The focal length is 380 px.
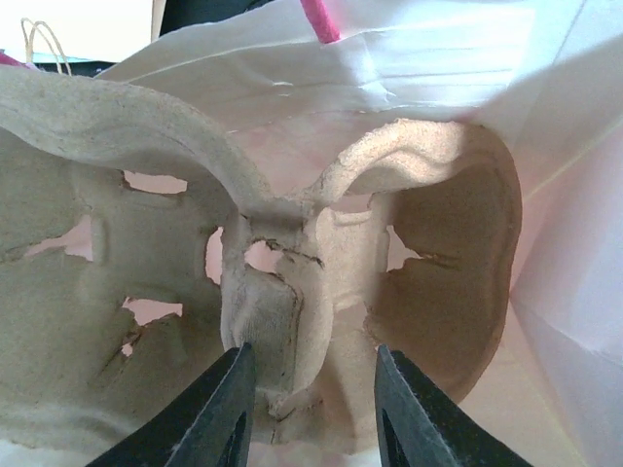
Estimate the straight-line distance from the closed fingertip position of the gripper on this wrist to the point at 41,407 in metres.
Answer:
0.08

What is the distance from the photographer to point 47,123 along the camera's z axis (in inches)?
3.27

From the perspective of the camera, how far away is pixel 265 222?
8.5 cm

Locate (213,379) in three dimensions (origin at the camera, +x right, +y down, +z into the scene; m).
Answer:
(-0.019, 0.028, 0.074)

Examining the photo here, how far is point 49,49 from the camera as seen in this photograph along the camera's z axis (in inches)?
17.50

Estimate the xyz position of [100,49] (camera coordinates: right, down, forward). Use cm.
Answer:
(-23.4, -20.6, 41.7)

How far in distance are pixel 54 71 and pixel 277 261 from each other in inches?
21.00

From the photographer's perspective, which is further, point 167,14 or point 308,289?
point 167,14

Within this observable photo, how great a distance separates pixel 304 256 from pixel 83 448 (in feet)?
0.31

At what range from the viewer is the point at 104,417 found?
4.45 inches

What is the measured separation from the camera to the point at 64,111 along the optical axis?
0.08 m

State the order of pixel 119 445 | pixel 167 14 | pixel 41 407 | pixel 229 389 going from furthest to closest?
pixel 167 14
pixel 41 407
pixel 229 389
pixel 119 445

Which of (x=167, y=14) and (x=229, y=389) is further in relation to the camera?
(x=167, y=14)

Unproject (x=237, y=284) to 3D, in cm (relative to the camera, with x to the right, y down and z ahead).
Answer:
(-1.8, 1.2, 9.2)

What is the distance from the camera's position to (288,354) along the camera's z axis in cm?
9.0

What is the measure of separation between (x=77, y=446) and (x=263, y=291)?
8.2 centimetres

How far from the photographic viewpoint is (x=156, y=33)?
39.8 cm

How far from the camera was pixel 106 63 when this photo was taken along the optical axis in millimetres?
437

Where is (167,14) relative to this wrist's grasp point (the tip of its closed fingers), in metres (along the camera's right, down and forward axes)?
(-0.159, -0.275, 0.317)

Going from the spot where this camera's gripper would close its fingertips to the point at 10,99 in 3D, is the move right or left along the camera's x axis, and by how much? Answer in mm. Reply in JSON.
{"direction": "left", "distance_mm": 66}

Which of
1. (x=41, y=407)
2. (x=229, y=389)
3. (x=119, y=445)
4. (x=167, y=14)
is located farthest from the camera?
(x=167, y=14)

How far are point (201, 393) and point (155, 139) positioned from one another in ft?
0.18

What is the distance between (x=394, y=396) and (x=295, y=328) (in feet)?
0.09

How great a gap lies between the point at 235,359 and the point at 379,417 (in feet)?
0.13

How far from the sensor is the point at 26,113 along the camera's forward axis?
0.08 m

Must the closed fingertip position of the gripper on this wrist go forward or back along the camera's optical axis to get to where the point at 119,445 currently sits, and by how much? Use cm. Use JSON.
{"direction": "back", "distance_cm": 4.2}

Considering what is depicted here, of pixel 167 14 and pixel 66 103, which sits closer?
pixel 66 103
